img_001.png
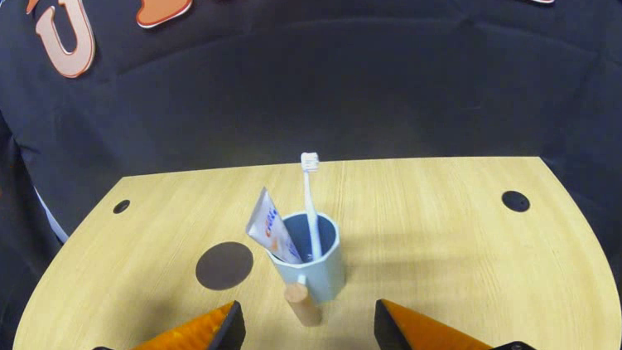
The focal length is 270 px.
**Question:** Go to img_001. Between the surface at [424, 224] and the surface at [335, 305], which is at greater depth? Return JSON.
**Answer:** {"estimate": "surface at [424, 224]"}

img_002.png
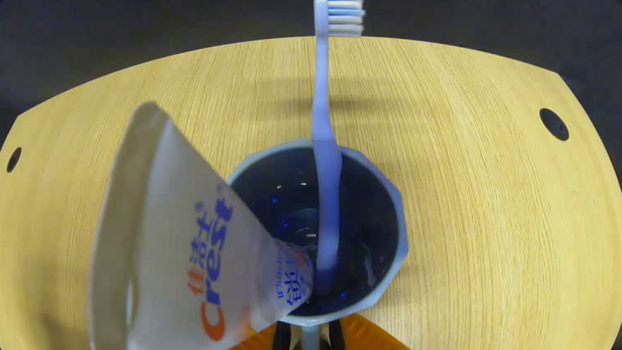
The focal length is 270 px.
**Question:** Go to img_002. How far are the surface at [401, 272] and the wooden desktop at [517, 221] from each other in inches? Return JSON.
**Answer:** {"estimate_in": 4.9}

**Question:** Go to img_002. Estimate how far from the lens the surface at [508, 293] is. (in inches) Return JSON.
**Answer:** {"estimate_in": 6.0}

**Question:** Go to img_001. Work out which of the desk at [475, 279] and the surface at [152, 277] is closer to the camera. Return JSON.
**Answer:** {"estimate": "desk at [475, 279]"}

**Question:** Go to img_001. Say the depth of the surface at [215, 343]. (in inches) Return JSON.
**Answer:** {"estimate_in": 3.5}

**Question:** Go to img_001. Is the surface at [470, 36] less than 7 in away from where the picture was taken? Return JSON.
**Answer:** {"estimate": false}

